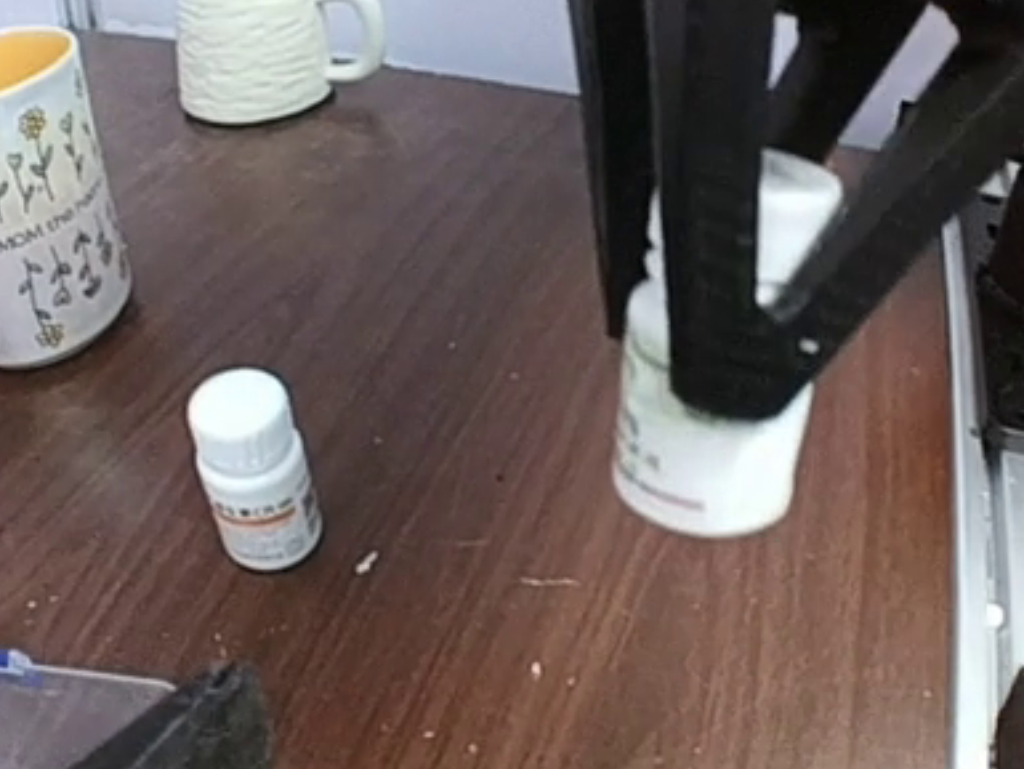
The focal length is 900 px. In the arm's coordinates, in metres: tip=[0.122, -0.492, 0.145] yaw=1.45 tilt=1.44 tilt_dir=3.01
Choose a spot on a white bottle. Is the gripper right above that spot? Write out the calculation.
White bottle: at (706, 477)
Where the gripper would land: below the picture
Error right in the picture: about 0.009 m
Error up in the picture: about 0.036 m
Picture right, in the arm's axes = (cos(yaw), sin(yaw)) = (cos(1.45), sin(1.45)) = (0.121, 0.993)
Picture up, in the arm's axes = (-sin(yaw), cos(yaw)) = (-0.993, 0.121)
Move = error right * picture right + error up * picture up = 0.009 * (0.121, 0.993) + 0.036 * (-0.993, 0.121) = (-0.035, 0.013) m
Goal = tip + move = (0.122, -0.492) + (-0.035, 0.013) = (0.087, -0.479) m
Length of the move = sqrt((-0.035)^2 + 0.013^2) = 0.037 m
Lined up (within 0.02 m)? 0.037 >= 0.02, so no
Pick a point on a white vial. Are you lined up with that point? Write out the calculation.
White vial: at (251, 459)
Where the gripper would land: below the picture
Error right in the picture: about -0.103 m
Error up in the picture: about 0.114 m
Picture right, in the arm's axes = (cos(yaw), sin(yaw)) = (cos(1.45), sin(1.45)) = (0.121, 0.993)
Picture up, in the arm's axes = (-sin(yaw), cos(yaw)) = (-0.993, 0.121)
Move = error right * picture right + error up * picture up = -0.103 * (0.121, 0.993) + 0.114 * (-0.993, 0.121) = (-0.126, -0.088) m
Goal = tip + move = (0.122, -0.492) + (-0.126, -0.088) = (-0.004, -0.580) m
Length of the move = sqrt((-0.126)^2 + (-0.088)^2) = 0.154 m
Lined up (within 0.02 m)? 0.154 >= 0.02, so no
